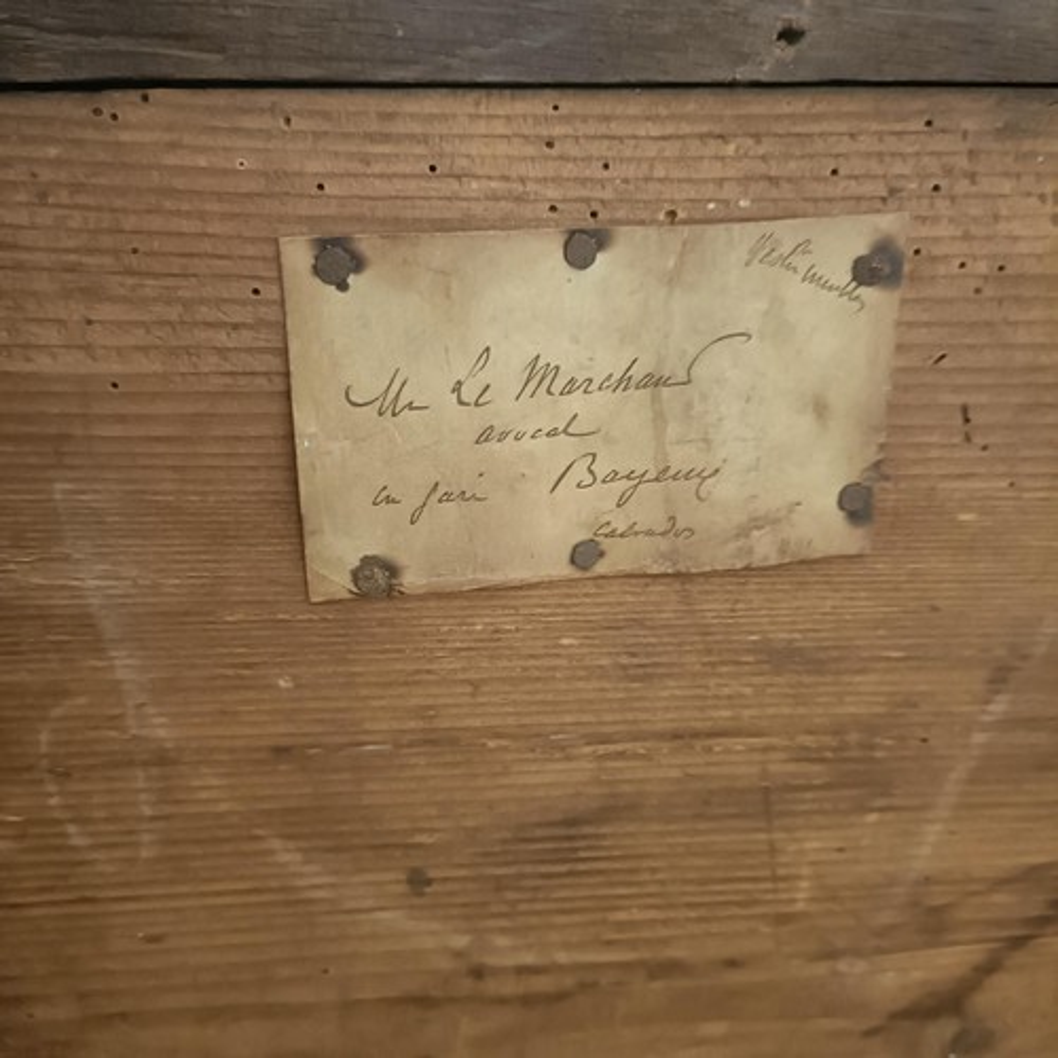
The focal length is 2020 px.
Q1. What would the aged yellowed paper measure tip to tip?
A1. Around 0.126 meters

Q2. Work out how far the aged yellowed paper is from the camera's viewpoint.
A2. Around 0.426 meters

